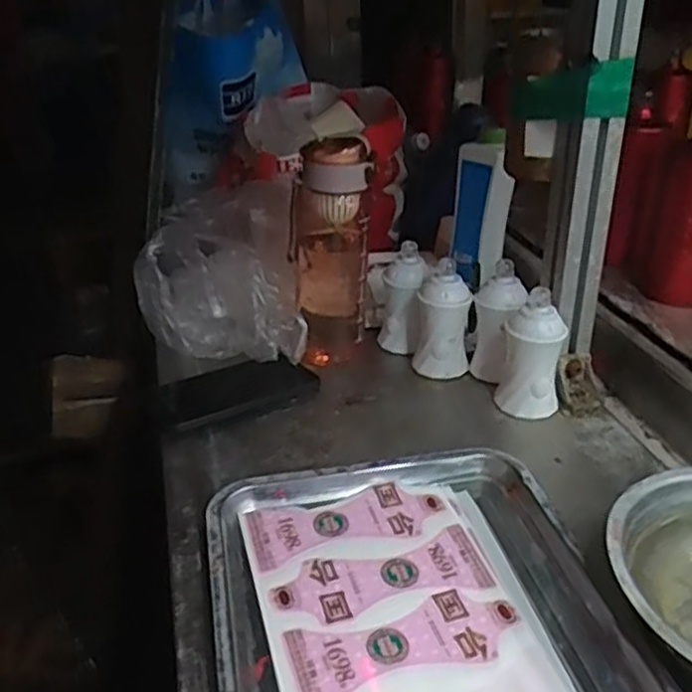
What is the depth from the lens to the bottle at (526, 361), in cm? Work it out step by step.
Opposite edges: (541, 286), (524, 419)
Physical span across the view ≈ 12.5 cm
Span in the image = √((541 - 524)² + (419 - 286)²) = 134 px
Focal length ≈ 720 px
Distance = focal length · physical span / span in the image = 720 · 12.5 / 134 = 67.2 cm
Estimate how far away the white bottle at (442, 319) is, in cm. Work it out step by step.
Opposite edges: (446, 257), (438, 380)
Physical span across the view ≈ 12.6 cm
Span in the image = √((446 - 438)² + (380 - 257)²) = 123 px
Distance = focal length · physical span / span in the image = 720 · 12.6 / 123 = 73.8 cm
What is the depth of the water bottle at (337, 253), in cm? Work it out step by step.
Opposite edges: (335, 139), (321, 368)
Physical span across the view ≈ 23.6 cm
Span in the image = √((335 - 321)² + (368 - 139)²) = 229 px
Distance = focal length · physical span / span in the image = 720 · 23.6 / 229 = 74.2 cm
